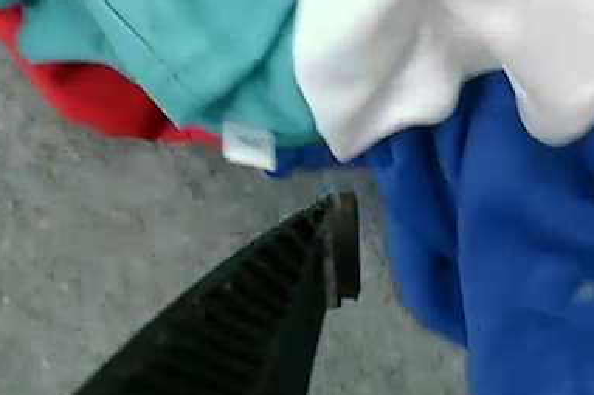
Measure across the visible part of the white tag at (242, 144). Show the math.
Real span ≈ 1.7 cm
Opposite edges: (222, 139), (275, 153)
Span in pixels = sqrt((275 - 222)^2 + (153 - 139)^2) = 55 px
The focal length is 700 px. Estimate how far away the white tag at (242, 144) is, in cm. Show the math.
Distance = focal length * real span / span in pixels = 700 * 1.7 / 55 = 21.6 cm
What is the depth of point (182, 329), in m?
0.093
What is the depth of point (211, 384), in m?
0.086
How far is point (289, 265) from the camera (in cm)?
10.9
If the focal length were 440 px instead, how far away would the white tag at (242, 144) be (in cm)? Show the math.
Distance = focal length * real span / span in pixels = 440 * 1.7 / 55 = 13.6 cm
